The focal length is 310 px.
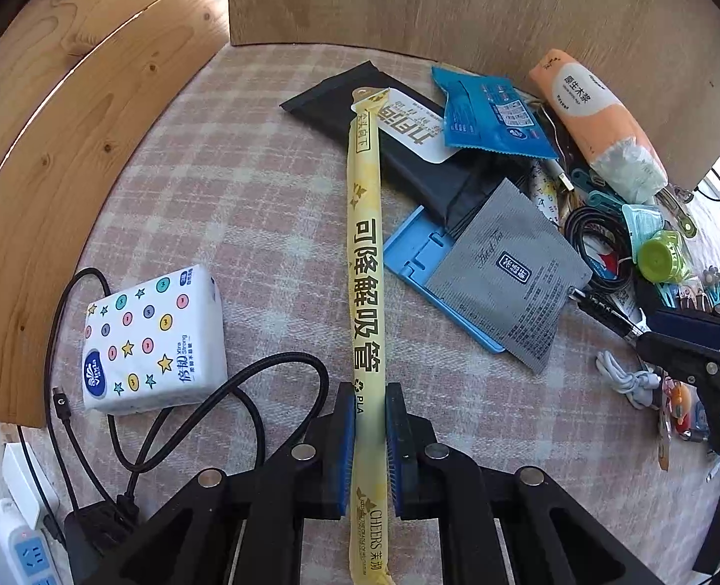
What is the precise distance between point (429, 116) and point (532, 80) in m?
0.109

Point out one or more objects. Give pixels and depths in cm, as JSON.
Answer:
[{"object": "long yellow straw packet", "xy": [365, 251], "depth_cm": 12.2}, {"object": "pen", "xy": [600, 309], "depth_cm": 12.0}, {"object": "pink checked cloth", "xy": [256, 197], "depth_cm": 15.2}, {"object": "starred tissue pack", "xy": [151, 342], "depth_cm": 9.6}]

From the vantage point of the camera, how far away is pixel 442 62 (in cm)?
20.3

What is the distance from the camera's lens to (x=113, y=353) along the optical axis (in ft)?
0.306

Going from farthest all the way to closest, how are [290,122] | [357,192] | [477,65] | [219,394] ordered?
[477,65] → [290,122] → [357,192] → [219,394]

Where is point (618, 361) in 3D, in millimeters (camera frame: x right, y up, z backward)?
(159, -40, -136)

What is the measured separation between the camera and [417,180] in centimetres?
14.5

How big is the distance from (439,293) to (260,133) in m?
0.144

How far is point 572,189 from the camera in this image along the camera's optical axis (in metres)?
0.146

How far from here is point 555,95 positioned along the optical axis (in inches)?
5.82

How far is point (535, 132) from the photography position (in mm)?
145

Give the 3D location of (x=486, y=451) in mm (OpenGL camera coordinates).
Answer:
(59, -73, -120)

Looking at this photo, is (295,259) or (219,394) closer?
(219,394)

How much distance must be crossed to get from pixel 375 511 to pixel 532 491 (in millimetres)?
66

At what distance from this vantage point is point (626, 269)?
137 millimetres

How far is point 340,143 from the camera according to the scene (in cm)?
16.3

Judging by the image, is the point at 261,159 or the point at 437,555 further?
the point at 261,159
